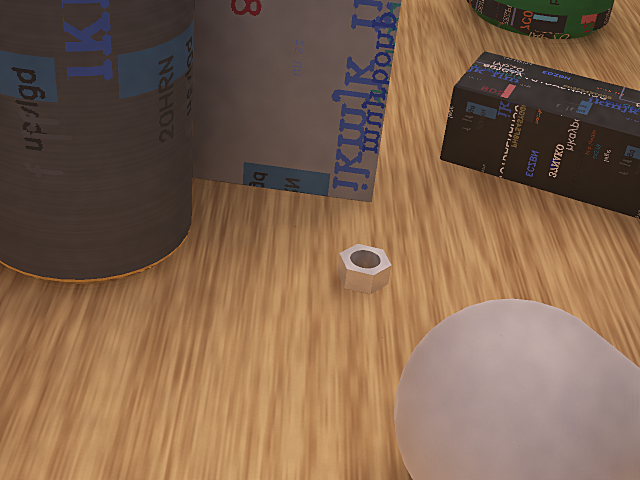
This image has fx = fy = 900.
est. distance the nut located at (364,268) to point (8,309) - 12 cm.
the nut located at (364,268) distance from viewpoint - 30 cm.
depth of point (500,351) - 20 cm.
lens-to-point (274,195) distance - 35 cm.
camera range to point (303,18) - 32 cm.
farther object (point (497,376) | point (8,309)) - Point (8,309).
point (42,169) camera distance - 27 cm.
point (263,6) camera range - 31 cm.
